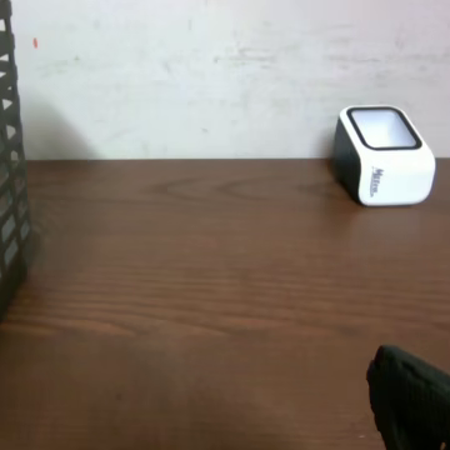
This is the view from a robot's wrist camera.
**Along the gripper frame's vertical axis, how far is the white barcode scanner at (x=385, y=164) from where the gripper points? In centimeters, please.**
down by 6.7 cm

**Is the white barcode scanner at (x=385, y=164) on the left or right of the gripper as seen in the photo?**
right

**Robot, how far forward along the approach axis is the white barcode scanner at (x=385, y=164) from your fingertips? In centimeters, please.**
37.1 cm

